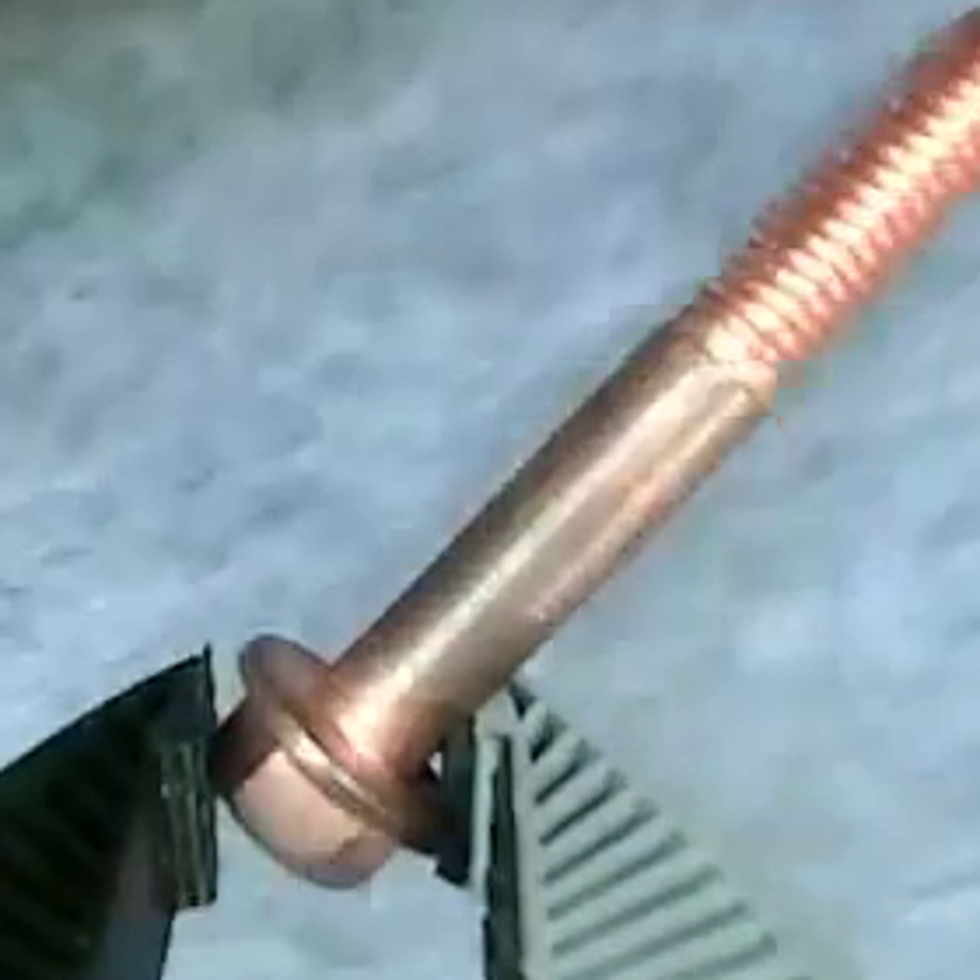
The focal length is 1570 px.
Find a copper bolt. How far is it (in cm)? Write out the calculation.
Position in the image: (607, 474)
Opposite edges: (256, 836), (965, 15)
Span in pixels = sqrt((965 - 256)^2 + (836 - 15)^2) = 1085 px
Physical span: about 7.6 cm
Depth = focal length * physical span / span in pixels = 1570 * 7.6 / 1085 = 11.0 cm
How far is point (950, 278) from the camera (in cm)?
11.8
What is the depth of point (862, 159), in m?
0.11
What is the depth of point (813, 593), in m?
0.13
